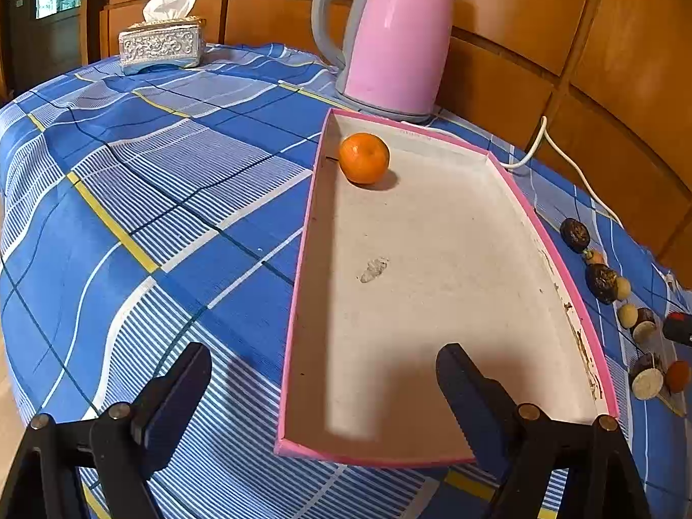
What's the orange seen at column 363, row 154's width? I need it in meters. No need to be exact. About 0.04 m.
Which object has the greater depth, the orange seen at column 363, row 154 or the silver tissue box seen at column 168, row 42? The silver tissue box.
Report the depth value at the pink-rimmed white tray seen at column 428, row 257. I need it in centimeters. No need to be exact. About 20 cm.
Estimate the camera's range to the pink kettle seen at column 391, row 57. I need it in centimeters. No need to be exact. About 32 cm.
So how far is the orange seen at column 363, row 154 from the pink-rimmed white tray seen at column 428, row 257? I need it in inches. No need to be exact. About 4 in.
